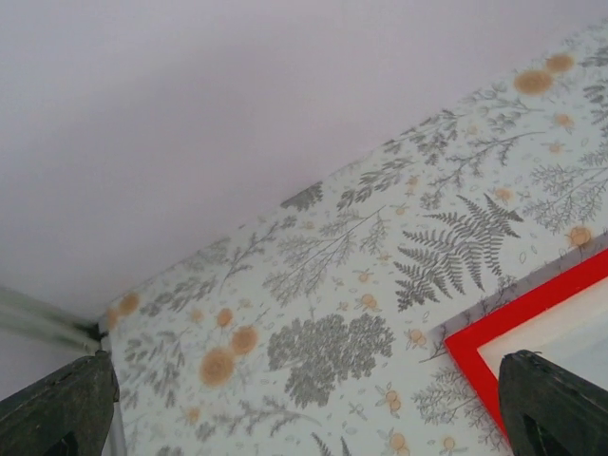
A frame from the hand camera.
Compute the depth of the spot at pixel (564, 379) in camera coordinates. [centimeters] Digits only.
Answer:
7.4
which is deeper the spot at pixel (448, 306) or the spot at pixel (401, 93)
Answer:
spot at pixel (401, 93)
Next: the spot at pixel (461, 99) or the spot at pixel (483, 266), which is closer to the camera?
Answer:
spot at pixel (483, 266)
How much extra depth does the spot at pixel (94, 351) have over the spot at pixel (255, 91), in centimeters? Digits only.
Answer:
13.6
